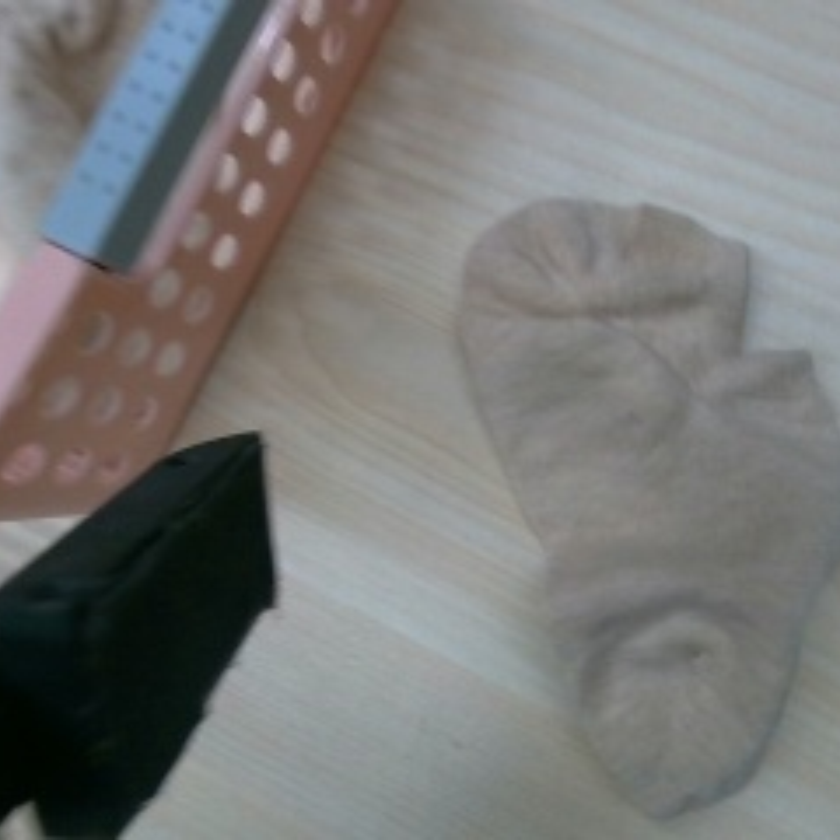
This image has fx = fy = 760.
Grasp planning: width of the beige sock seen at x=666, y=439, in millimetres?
82
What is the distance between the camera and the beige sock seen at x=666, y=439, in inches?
7.8
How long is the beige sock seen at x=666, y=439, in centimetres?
14.6
